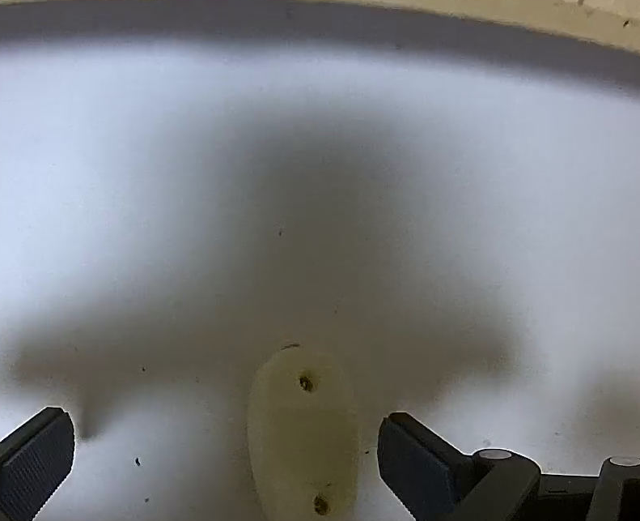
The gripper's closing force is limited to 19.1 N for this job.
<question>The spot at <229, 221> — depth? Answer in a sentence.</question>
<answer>The distance from the camera to the spot at <229, 221> comes out to 0.196 metres.</answer>
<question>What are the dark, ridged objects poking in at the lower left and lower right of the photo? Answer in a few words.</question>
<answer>Gripper fingers</answer>
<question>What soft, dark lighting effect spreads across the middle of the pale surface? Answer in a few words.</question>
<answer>A blurry shadow</answer>
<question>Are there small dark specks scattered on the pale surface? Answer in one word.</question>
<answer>Yes</answer>
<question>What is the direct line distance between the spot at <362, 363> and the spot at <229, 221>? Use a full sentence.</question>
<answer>The 3D distance between the spot at <362, 363> and the spot at <229, 221> comes to 0.063 metres.</answer>
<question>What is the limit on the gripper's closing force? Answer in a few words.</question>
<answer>19.1 N</answer>
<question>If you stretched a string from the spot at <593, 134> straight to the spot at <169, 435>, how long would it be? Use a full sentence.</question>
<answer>The actual distance between the spot at <593, 134> and the spot at <169, 435> is close to 0.210 metres.</answer>
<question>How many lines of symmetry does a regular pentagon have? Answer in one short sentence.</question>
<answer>A regular pentagon has five lines of symmetry.</answer>
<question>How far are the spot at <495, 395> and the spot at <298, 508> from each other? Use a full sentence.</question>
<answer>The actual distance between the spot at <495, 395> and the spot at <298, 508> is close to 0.083 metres.</answer>
